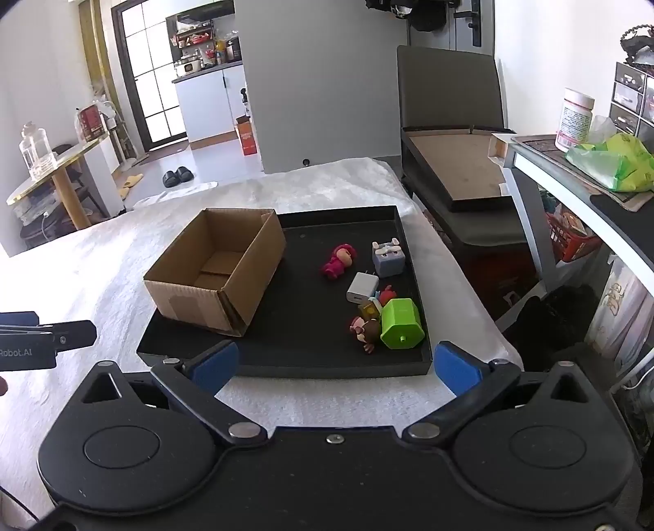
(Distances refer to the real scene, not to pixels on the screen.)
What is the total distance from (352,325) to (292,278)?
5.88 inches

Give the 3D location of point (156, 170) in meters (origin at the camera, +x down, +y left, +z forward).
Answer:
(-0.851, 1.556, 2.207)

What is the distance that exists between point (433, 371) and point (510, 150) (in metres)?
0.295

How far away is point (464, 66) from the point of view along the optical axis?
726 millimetres

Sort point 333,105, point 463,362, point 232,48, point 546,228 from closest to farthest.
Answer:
point 463,362
point 546,228
point 333,105
point 232,48

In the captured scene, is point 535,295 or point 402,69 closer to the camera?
point 535,295

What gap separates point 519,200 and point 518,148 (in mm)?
111

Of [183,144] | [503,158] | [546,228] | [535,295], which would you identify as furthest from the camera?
[183,144]

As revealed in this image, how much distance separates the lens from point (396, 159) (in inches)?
67.87

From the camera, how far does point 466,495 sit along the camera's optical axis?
3.7 centimetres

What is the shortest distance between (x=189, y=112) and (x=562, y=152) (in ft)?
9.178

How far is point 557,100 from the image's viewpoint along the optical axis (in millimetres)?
554

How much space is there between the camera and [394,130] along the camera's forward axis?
5.373ft

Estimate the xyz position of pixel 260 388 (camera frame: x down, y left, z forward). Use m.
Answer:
(0.148, 0.095, 0.349)

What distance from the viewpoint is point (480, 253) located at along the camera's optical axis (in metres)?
0.558

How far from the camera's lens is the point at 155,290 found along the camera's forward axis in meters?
0.365

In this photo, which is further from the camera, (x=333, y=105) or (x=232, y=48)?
(x=232, y=48)

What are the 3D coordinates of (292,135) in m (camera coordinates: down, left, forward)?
(-0.743, 0.244, 1.564)

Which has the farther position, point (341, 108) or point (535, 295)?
point (341, 108)

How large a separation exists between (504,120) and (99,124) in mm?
1494

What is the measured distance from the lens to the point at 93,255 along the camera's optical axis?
24.52 inches

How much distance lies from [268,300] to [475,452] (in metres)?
0.431

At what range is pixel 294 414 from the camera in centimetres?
32.4
